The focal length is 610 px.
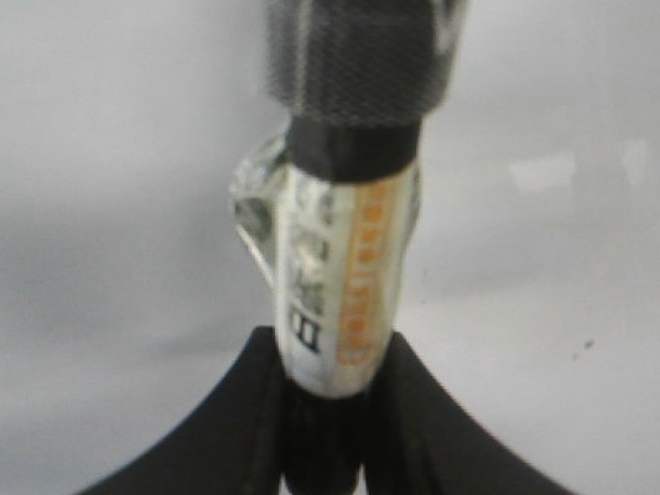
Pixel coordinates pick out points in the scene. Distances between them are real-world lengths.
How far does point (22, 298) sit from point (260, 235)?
0.273ft

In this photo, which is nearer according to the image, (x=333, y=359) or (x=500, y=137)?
(x=333, y=359)

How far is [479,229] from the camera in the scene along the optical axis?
0.144 metres

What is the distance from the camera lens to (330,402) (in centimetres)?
10.1

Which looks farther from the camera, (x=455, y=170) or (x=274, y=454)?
(x=455, y=170)

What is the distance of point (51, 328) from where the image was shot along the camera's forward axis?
0.155m

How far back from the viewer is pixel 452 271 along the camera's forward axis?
0.149 m

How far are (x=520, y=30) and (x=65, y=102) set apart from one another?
94 mm

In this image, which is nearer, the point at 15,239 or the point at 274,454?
the point at 274,454

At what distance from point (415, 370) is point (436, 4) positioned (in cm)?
5.8

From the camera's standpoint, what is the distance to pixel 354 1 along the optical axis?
5.9 cm

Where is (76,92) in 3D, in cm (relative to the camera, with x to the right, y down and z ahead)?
(-5.3, -3.2, 12.6)

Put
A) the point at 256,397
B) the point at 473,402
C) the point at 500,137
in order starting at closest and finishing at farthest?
the point at 256,397, the point at 500,137, the point at 473,402

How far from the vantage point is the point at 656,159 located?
13.8 centimetres

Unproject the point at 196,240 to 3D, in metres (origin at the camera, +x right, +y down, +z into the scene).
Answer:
(-0.032, -0.002, 0.144)

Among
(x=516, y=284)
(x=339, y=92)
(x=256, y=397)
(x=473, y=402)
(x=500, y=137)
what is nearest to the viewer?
(x=339, y=92)

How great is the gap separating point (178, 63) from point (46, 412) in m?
0.104

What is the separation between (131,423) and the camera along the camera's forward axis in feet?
0.567

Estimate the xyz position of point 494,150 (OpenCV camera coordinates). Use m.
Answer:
(0.036, -0.021, 0.133)

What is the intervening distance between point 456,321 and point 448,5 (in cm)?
10.6

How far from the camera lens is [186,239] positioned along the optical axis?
14.4cm

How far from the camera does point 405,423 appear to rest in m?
0.083
